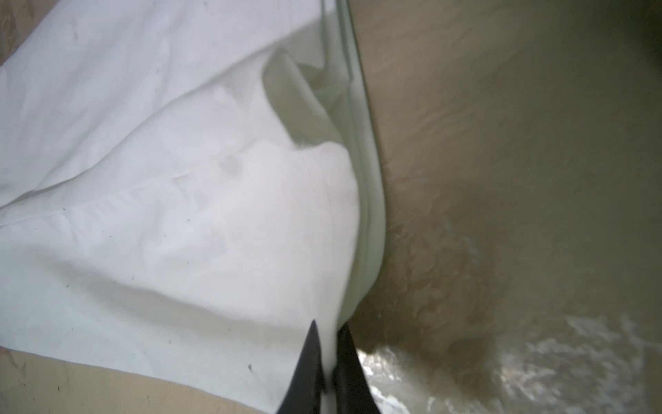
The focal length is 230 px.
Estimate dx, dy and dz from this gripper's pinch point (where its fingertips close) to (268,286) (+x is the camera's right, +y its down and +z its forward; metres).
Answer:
(-0.028, -0.014, 0.018)

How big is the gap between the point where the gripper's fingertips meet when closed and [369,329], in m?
0.02

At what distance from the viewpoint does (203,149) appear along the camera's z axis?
0.11 m

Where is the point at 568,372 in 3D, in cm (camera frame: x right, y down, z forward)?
(7.8, 5.1, 7.5)

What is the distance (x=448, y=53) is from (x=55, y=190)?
0.28 m

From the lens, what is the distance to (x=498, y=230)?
0.08 meters

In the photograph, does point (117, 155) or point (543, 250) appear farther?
point (117, 155)

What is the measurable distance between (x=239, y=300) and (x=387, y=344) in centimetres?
7.4

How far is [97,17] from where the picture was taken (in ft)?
0.50

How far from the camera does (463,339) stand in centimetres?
8.7

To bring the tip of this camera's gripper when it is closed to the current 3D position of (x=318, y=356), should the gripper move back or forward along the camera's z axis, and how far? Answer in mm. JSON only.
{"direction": "back", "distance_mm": 21}

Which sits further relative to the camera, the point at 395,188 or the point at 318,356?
the point at 395,188

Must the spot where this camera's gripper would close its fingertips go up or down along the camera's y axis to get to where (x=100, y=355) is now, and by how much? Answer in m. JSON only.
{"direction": "down", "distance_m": 0.064}

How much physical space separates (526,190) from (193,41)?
156mm

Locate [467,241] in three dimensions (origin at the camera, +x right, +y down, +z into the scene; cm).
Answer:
(5.1, 1.3, 8.4)

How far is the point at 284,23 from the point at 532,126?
9.8cm

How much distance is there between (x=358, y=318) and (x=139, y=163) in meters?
0.14

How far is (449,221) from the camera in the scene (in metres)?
0.09

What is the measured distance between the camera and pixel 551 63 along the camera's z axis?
0.07m

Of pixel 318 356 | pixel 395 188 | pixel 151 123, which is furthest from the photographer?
pixel 151 123

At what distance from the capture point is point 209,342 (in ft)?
0.43

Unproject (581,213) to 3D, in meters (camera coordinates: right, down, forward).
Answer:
(0.079, 0.002, 0.072)

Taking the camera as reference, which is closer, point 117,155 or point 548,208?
point 548,208

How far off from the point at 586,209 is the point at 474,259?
34 mm

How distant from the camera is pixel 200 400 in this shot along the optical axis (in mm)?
143

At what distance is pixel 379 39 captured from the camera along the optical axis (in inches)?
3.64

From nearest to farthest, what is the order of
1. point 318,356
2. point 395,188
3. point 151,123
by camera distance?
point 318,356 → point 395,188 → point 151,123
